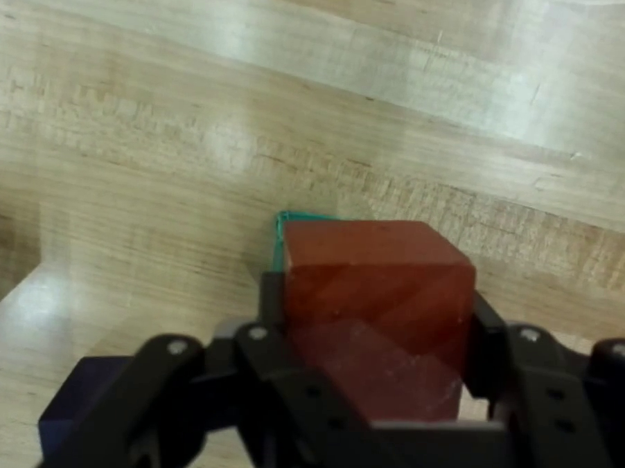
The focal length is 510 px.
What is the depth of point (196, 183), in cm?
22.3
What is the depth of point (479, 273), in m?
0.234
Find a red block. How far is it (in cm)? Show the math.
Position in the image: (375, 311)
Edges: (284, 319), (469, 322)
Span in pixels = √((469 - 284)² + (322 - 319)²) = 185 px
Actual span ≈ 5.1 cm
Depth = focal length × actual span / span in pixels = 510 × 5.1 / 185 = 14.1 cm
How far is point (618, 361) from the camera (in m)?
0.112
